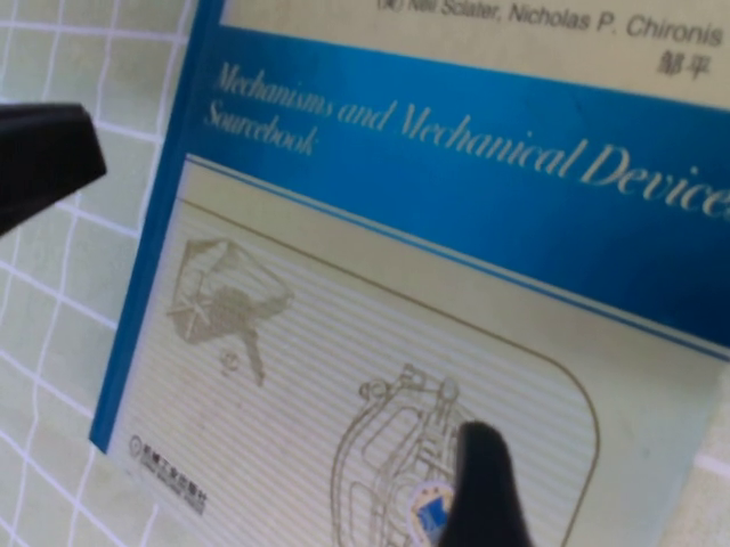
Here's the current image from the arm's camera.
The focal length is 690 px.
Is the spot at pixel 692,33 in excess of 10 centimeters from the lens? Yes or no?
Yes
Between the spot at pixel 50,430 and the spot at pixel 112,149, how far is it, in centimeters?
12.8 centimeters
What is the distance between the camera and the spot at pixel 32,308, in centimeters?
32.9 centimeters
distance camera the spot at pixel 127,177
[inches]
11.5 inches
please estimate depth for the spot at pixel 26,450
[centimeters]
32.4 centimeters
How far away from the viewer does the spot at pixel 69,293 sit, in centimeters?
31.1 centimeters
